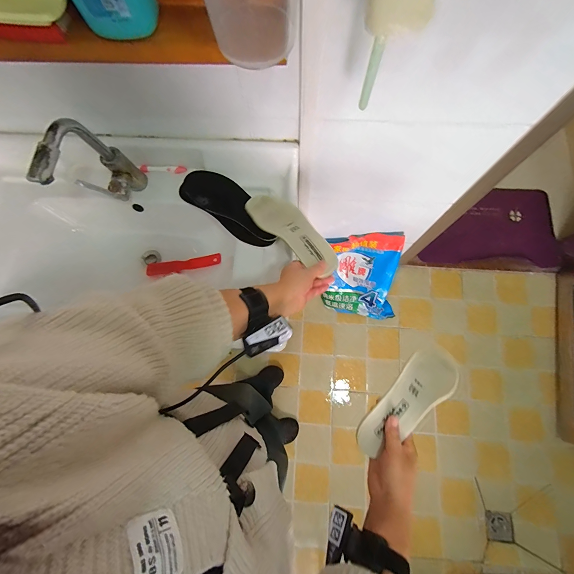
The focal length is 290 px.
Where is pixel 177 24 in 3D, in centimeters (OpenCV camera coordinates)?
(-15.1, -36.4, 39.7)

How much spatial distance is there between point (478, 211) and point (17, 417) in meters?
1.879

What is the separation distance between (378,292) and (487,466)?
95.8 centimetres

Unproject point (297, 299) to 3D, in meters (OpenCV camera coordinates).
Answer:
(0.018, 0.021, 0.488)

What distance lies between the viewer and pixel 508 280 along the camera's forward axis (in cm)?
153.8

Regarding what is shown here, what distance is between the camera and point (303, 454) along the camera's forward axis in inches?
52.31

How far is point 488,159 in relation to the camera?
695mm

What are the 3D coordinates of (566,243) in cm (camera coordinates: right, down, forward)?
(139.6, -21.8, 143.0)

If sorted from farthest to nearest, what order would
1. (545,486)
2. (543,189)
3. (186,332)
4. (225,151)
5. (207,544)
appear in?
1. (543,189)
2. (545,486)
3. (225,151)
4. (186,332)
5. (207,544)

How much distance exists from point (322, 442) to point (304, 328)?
0.535 metres

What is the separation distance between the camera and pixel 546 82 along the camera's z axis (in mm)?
502

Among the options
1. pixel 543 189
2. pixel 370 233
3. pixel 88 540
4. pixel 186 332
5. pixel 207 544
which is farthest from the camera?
pixel 543 189

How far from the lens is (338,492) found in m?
1.187

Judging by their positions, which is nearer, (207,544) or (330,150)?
(207,544)

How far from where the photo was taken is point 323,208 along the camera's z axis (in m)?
1.006

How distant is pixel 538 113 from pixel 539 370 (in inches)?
56.37

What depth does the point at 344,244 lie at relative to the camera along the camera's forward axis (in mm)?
1216

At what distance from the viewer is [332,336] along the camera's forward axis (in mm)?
1433

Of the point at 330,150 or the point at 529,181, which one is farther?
the point at 529,181

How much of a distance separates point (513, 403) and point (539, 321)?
0.473m

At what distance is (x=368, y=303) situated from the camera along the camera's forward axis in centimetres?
134.2

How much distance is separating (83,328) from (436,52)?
65.8 centimetres

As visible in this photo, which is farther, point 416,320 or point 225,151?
point 416,320
